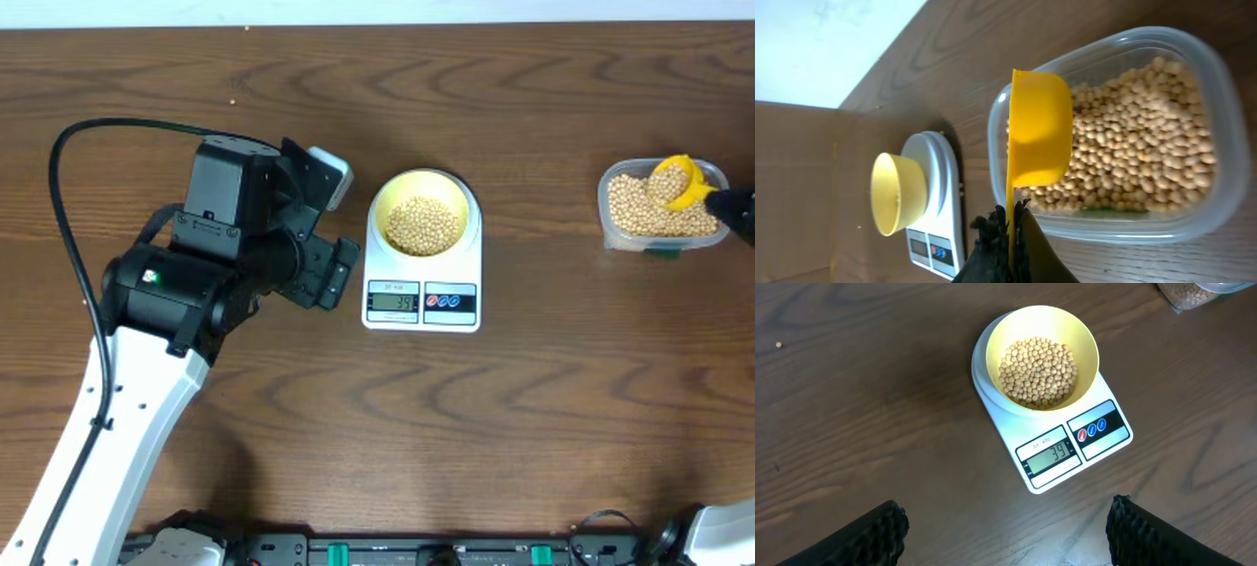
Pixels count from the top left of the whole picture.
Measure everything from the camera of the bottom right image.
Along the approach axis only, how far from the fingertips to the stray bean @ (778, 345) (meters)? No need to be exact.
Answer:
0.29 m
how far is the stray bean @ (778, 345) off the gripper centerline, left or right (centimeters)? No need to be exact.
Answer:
left 31 cm
